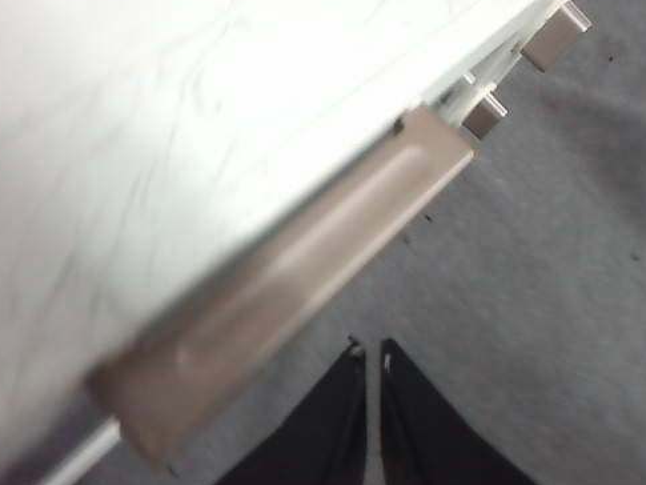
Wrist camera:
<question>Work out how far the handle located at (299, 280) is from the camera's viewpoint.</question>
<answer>The camera is 17.2 cm from the handle located at (299, 280).</answer>
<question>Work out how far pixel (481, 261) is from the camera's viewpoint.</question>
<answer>The camera is 40.8 cm from pixel (481, 261).</answer>
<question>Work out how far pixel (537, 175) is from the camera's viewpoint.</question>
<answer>The camera is 44.4 cm from pixel (537, 175).</answer>
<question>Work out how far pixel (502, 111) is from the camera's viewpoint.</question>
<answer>The camera is 34.1 cm from pixel (502, 111).</answer>
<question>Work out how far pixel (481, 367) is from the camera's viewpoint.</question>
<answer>The camera is 38.2 cm from pixel (481, 367).</answer>
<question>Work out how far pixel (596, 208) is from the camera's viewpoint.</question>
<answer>The camera is 44.5 cm from pixel (596, 208).</answer>
